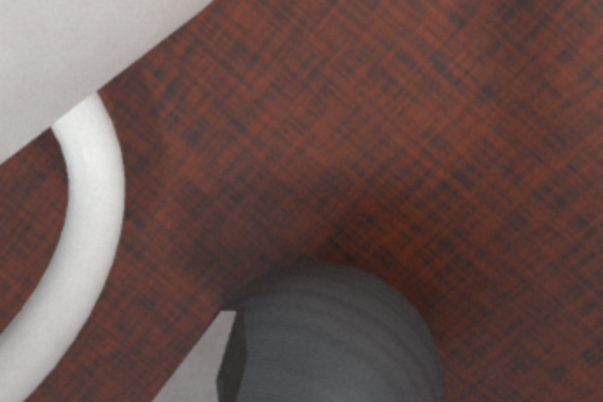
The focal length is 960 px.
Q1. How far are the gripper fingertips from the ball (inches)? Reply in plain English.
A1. Estimated at 1.3 inches.

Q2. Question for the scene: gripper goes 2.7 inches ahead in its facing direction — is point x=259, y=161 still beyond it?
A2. no

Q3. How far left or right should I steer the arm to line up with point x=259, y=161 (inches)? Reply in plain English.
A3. Around 1.7 inches to the left.

